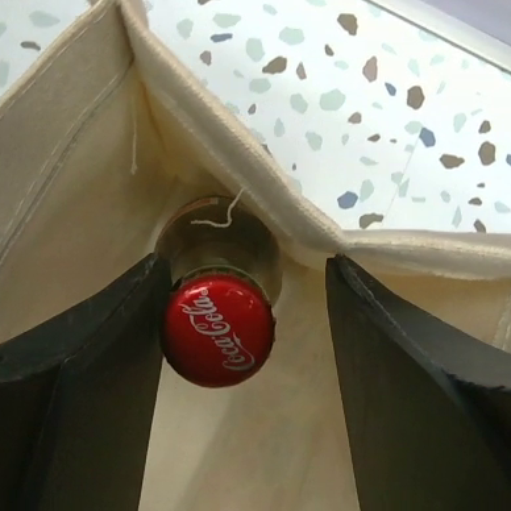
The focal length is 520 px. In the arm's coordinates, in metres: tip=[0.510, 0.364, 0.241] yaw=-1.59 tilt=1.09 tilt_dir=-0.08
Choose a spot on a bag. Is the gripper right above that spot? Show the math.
Bag: pixel (58, 194)
Going straight down, the gripper lands at: (246, 265)
Offset right in the picture ~ -0.053 m
Offset up in the picture ~ 0.018 m
Picture right, in the arm's axes = (cos(yaw), sin(yaw)) = (cos(-1.59), sin(-1.59)) = (-0.019, -1.000)
Picture up, in the arm's axes = (-sin(yaw), cos(yaw)) = (1.000, -0.019)
Move = offset right * picture right + offset up * picture up = -0.053 * (-0.019, -1.000) + 0.018 * (1.000, -0.019) = (0.019, 0.053) m
New position = tip + move = (0.510, 0.364) + (0.019, 0.053) = (0.529, 0.417) m
Length of the move = sqrt(0.019**2 + 0.053**2) = 0.056 m
Lined up (within 0.02 m)? 0.056 >= 0.02, so no
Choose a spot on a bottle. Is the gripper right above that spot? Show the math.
Bottle: pixel (219, 329)
Going straight down, the gripper lands at: (246, 265)
Offset right in the picture ~ -0.009 m
Offset up in the picture ~ -0.018 m
Picture right, in the arm's axes = (cos(yaw), sin(yaw)) = (cos(-1.59), sin(-1.59)) = (-0.019, -1.000)
Picture up, in the arm's axes = (-sin(yaw), cos(yaw)) = (1.000, -0.019)
Move = offset right * picture right + offset up * picture up = -0.009 * (-0.019, -1.000) + (-0.018) * (1.000, -0.019) = (-0.018, 0.009) m
New position = tip + move = (0.510, 0.364) + (-0.018, 0.009) = (0.492, 0.373) m
Length of the move = sqrt((-0.018)**2 + 0.009**2) = 0.02012 m
Lined up (within 0.02 m)? 0.02012 >= 0.02, so no
